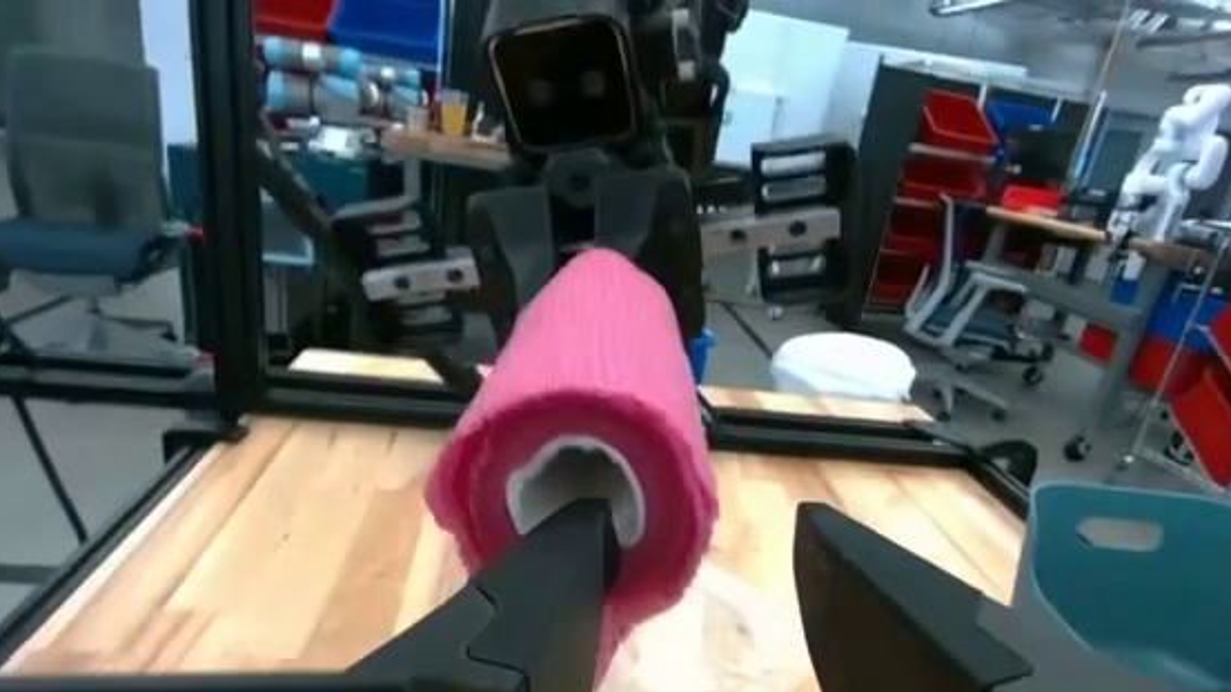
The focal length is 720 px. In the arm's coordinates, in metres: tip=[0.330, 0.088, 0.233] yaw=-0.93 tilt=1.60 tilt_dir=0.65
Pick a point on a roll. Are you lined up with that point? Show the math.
Roll: at (577, 426)
Where the gripper would land if lowered vertically: below the image
Error right in the image ≈ -0.020 m
Error up in the image ≈ -0.008 m (measured parallel to the ground, though from here the point appears above the landing spot)
Image right, in the arm's axes = (cos(yaw), sin(yaw)) = (cos(-0.93), sin(-0.93)) = (0.598, -0.802)
Image up, in the arm's axes = (-sin(yaw), cos(yaw)) = (0.802, 0.598)
Move = error right × image right + error up × image up = -0.020 × (0.598, -0.802) + (-0.008) × (0.802, 0.598) = (-0.018, 0.011) m
Goal = tip + move = (0.330, 0.088) + (-0.018, 0.011) = (0.312, 0.099) m
Distance to move = √((-0.018)² + 0.011²) = 0.021 m
Lined up (within 0.02 m)? 0.021 ≥ 0.02, so no
